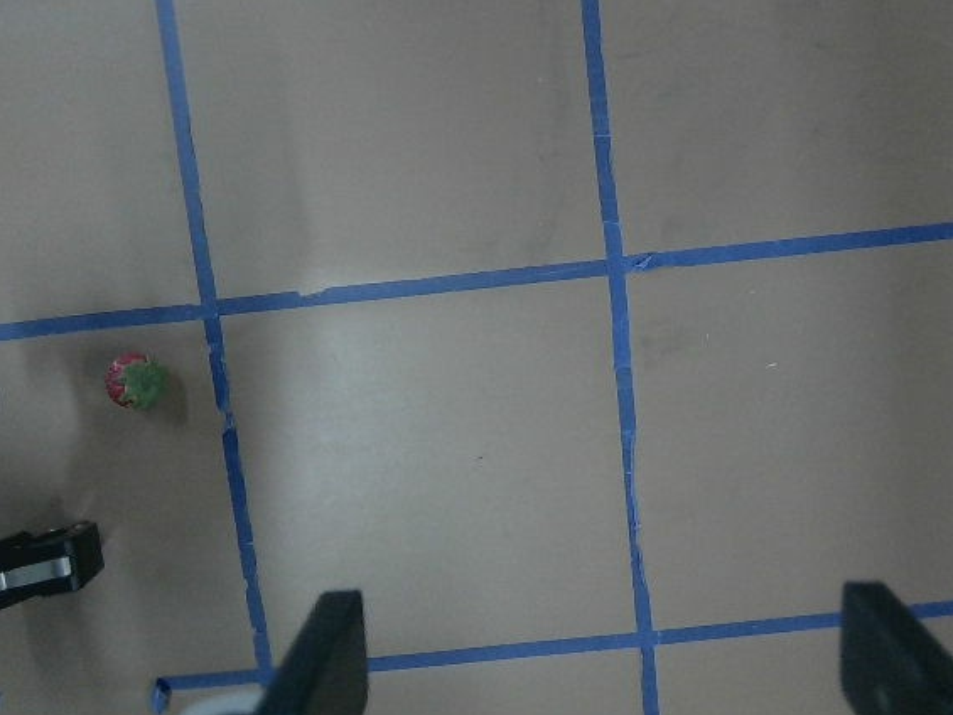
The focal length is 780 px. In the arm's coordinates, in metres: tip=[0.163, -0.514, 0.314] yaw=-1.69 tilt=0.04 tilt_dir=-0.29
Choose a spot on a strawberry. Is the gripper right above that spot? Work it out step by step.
Strawberry: at (134, 378)
Going straight down, the gripper lands at: (561, 382)
Offset right in the picture ≈ -0.245 m
Offset up in the picture ≈ 0.012 m
Picture right, in the arm's axes = (cos(yaw), sin(yaw)) = (cos(-1.69), sin(-1.69)) = (-0.119, -0.993)
Picture up, in the arm's axes = (-sin(yaw), cos(yaw)) = (0.993, -0.119)
Move = offset right × picture right + offset up × picture up = -0.245 × (-0.119, -0.993) + 0.012 × (0.993, -0.119) = (0.041, 0.242) m
Target = tip + move = (0.163, -0.514) + (0.041, 0.242) = (0.204, -0.272) m
Length of the move = √(0.041² + 0.242²) = 0.245 m
Lined up (within 0.02 m)? 0.245 ≥ 0.02, so no
